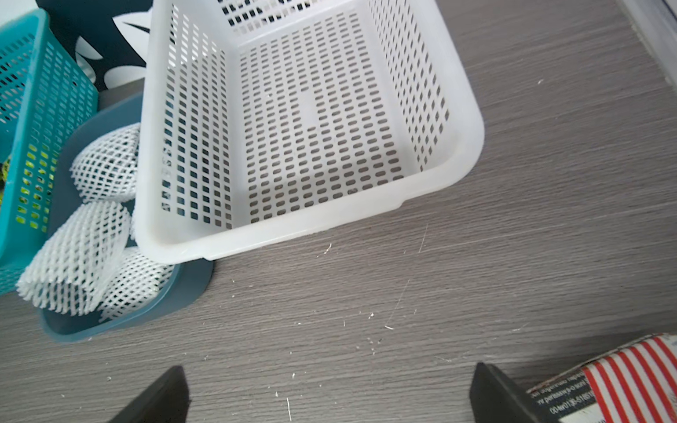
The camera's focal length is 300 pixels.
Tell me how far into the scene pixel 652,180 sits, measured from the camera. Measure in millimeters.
approximately 241 mm
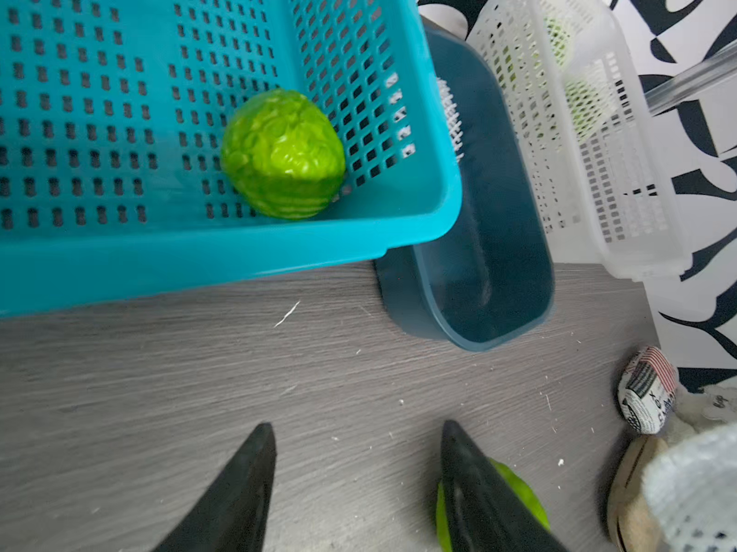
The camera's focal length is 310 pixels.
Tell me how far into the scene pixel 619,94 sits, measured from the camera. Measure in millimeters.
approximately 447 mm
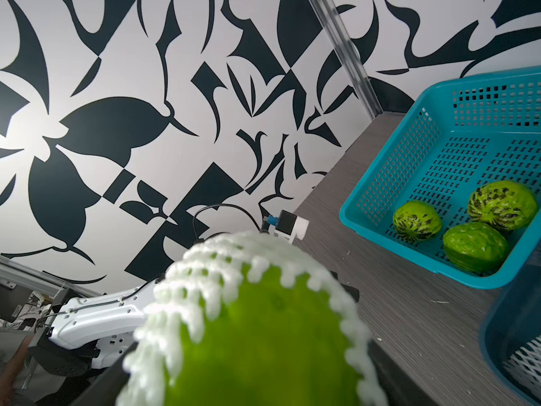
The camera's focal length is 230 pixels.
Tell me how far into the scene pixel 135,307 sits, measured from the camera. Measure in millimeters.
approximately 342 mm
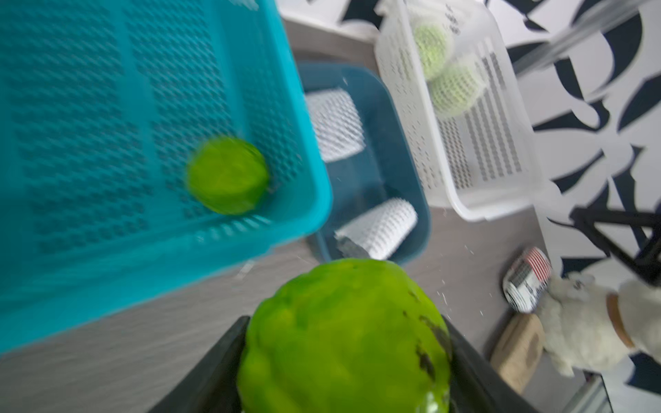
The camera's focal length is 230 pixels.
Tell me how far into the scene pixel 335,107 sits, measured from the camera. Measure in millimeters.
approximately 284 mm
